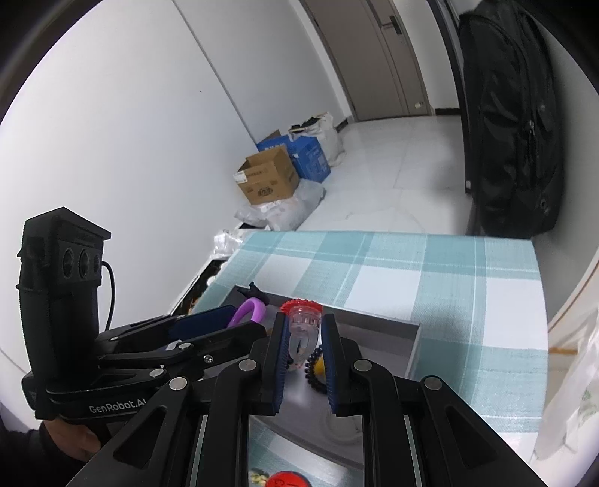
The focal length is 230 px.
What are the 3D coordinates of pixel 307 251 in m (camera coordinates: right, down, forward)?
(0.002, -0.012, 0.320)

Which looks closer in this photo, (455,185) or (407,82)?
(455,185)

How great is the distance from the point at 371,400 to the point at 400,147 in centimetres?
167.9

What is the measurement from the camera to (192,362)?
96 mm

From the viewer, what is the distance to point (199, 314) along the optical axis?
0.16m

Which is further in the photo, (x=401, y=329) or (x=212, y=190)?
(x=212, y=190)

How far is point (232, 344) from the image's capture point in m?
0.12

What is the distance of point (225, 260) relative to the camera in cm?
109.8

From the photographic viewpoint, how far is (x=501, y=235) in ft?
0.98

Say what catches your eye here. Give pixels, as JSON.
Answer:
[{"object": "black backpack", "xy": [513, 123]}]

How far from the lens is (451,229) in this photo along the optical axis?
75.9cm

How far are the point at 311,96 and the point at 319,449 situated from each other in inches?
84.99

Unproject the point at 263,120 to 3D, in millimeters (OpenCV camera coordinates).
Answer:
(-273, -890, 1268)

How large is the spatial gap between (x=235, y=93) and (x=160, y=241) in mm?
940

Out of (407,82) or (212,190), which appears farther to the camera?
(407,82)

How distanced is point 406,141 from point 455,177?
2.157ft

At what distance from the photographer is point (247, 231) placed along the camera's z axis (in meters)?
1.11

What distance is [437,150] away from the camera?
1.19 m
